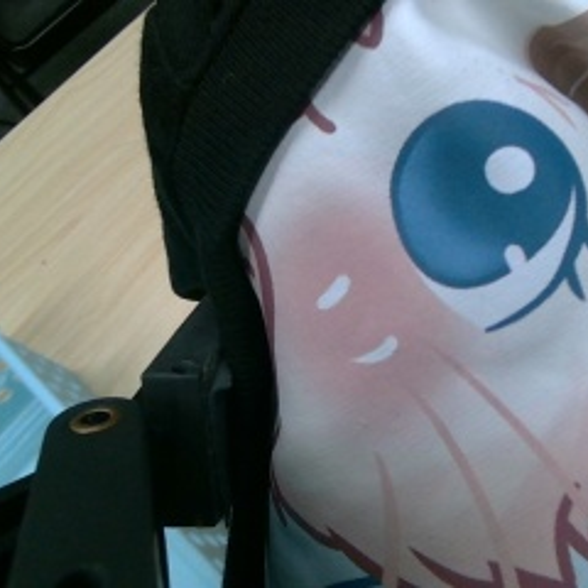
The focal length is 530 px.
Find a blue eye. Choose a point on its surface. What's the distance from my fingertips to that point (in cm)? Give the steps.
Where the fingertips would meet: pixel (408, 329), depth: about 11.4 cm
Blue eye: pixel (486, 177), depth: about 5.6 cm
Ahead = object depth - fingertip depth = 5.6 - 11.4 = -5.8 cm
Right of the fingertips: about 0.4 cm
Down from the fingertips: about -2.0 cm
Straight-line distance = sqrt(ahead^2 + right^2 + down^2) = sqrt((-5.8)^2 + 0.4^2 + (-2.0)^2) = 6.1 cm
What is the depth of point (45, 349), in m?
0.325
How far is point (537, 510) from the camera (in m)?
0.059
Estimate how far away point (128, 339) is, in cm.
31.8
